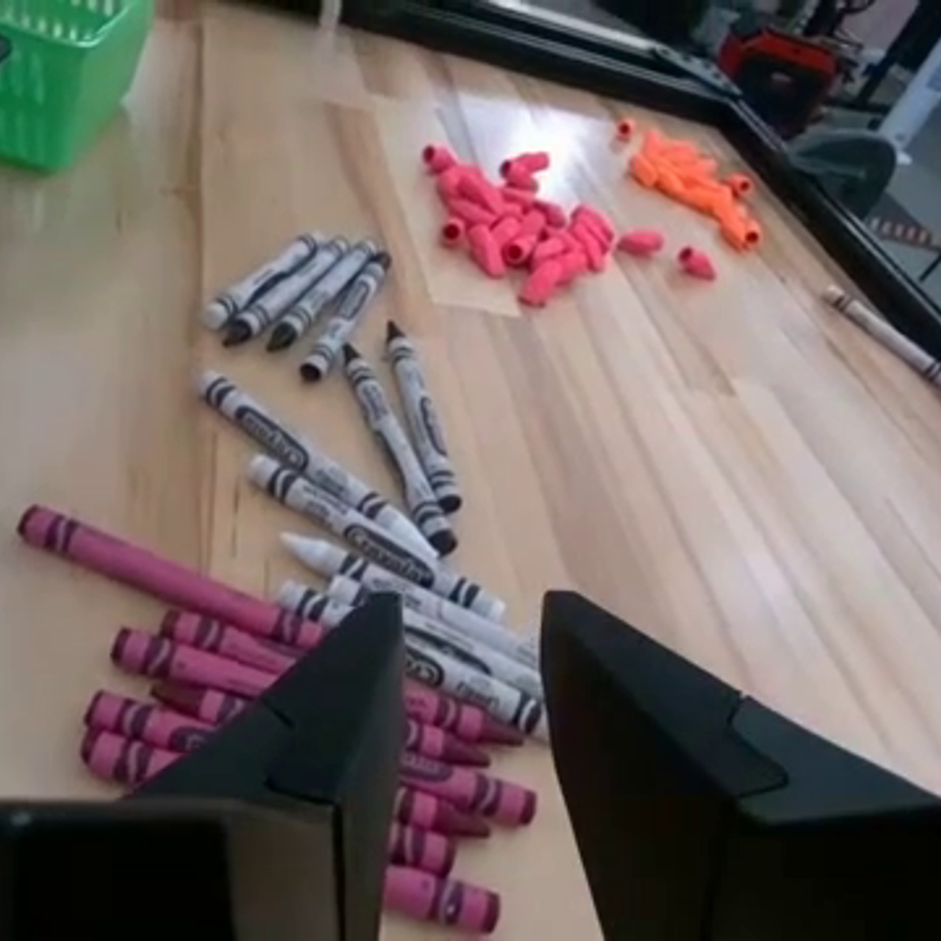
[request] Cropping slivers off the image's upper edge, which object is lost sooner, the silvery-grey crayon @ [401, 351] or the maroon crayon @ [471, 788]?
[reply] the silvery-grey crayon
[request] If the camera moved only as far as the maroon crayon @ [471, 788] is away, would it still fall short of the silvery-grey crayon @ [401, 351]?
[reply] yes
[request] Adding atmospheric haze in post, where far objects fade toward gray, which of the grey crayon @ [362, 291] or the maroon crayon @ [471, 788] would fade more toward gray?
[reply] the grey crayon
